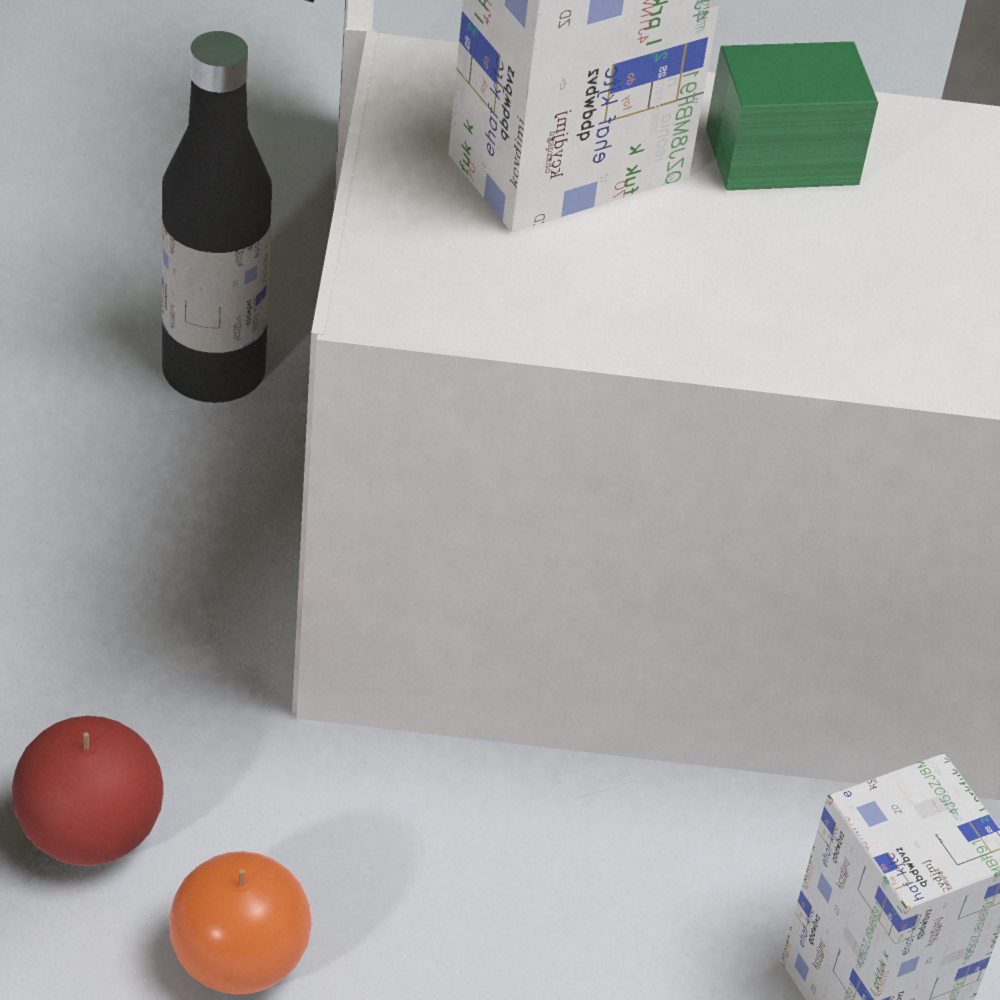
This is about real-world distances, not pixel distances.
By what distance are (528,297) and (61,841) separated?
0.345 metres

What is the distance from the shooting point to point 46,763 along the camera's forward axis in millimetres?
1349

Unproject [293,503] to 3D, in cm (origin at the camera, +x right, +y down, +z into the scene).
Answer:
(-11.5, 0.2, 156.6)

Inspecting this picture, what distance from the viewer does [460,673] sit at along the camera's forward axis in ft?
4.674

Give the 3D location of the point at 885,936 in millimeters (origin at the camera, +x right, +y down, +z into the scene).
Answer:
(174, 197, 1271)

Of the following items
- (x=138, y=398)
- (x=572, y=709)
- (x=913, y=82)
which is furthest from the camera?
(x=913, y=82)

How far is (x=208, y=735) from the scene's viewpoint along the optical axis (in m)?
1.449

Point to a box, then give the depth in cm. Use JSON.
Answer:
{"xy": [791, 115], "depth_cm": 133.1}

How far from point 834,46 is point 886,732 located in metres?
0.347

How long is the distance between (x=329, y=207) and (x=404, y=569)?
430mm

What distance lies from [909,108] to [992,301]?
14.3 centimetres

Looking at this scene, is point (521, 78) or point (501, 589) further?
point (501, 589)

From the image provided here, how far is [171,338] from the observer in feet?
5.225

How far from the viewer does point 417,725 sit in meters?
1.458

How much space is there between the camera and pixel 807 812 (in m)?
1.448

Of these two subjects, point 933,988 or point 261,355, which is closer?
point 933,988

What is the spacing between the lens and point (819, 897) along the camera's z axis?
4.338 ft

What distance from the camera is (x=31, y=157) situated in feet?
5.733
